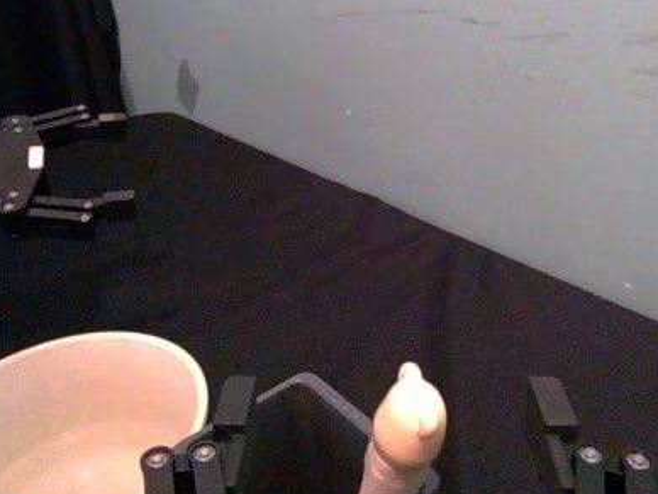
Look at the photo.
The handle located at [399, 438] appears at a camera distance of 6.3in.
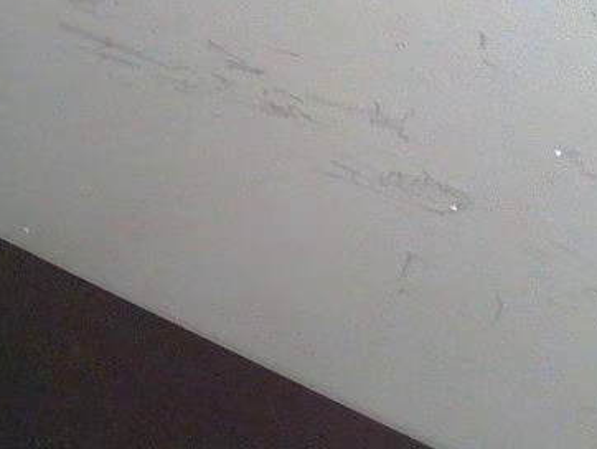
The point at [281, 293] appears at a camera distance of 17.0in.
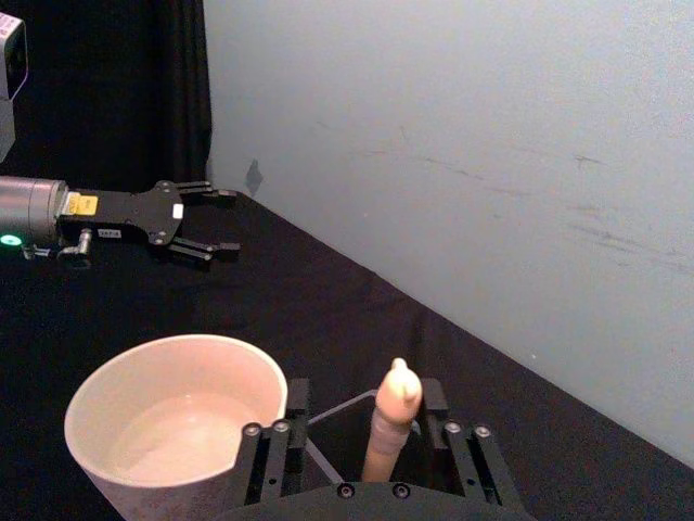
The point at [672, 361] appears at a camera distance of 13.8in.
